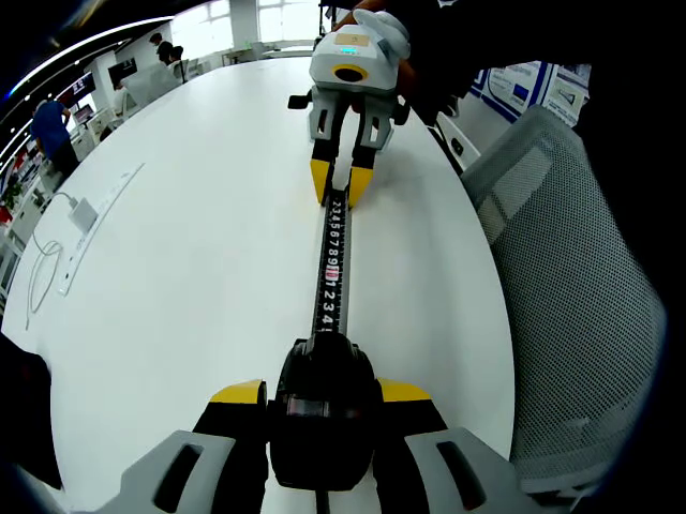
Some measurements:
Which is nearer in depth, the black tape-measure case at x=323, y=419 or pixel x=370, y=106?
The black tape-measure case at x=323, y=419.
What's the camera depth reading for pixel x=272, y=259 in cm?
20.6 centimetres.
Estimate the real-world distance between pixel x=226, y=132 and the black tape-measure case at x=323, y=419. In cm, please.
46.7 centimetres.
I'd like the distance from the camera to pixel x=302, y=118. In cm, please.
37.2 centimetres.
What's the distance to pixel x=178, y=321 from the camera position in cm?
17.0 centimetres.
For pixel x=274, y=79 and pixel x=226, y=132, which is farther from the camera?
Pixel x=274, y=79.
How far is pixel x=218, y=288 from me, looking through this camera in cm?
18.9 centimetres.
